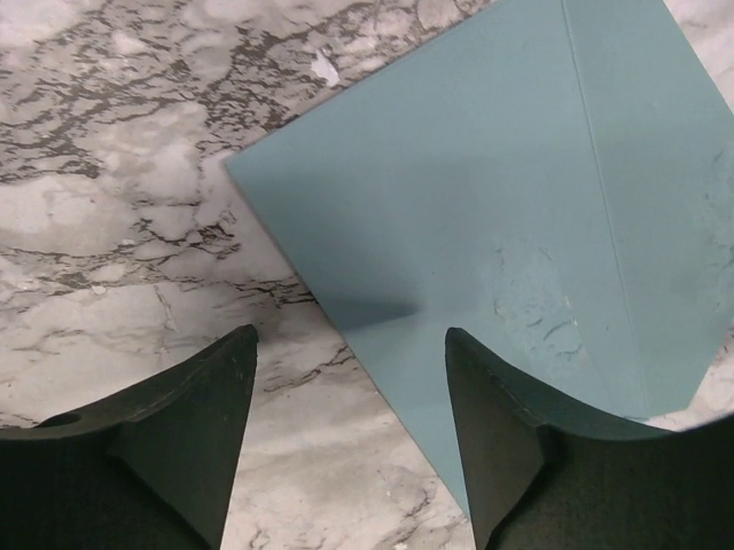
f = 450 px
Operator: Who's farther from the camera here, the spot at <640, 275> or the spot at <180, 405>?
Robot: The spot at <640, 275>.
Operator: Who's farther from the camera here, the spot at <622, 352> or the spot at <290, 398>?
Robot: The spot at <622, 352>.
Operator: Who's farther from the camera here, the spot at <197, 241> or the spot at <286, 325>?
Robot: The spot at <286, 325>.
